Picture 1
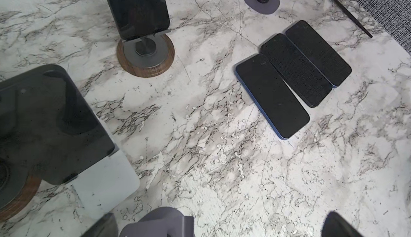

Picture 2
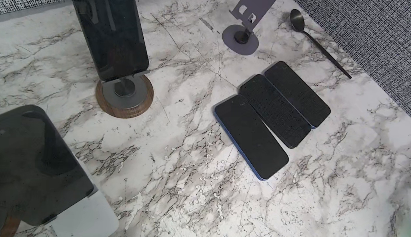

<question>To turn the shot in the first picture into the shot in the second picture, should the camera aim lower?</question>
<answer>No</answer>
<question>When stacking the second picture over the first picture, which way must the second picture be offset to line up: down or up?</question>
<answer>Up</answer>
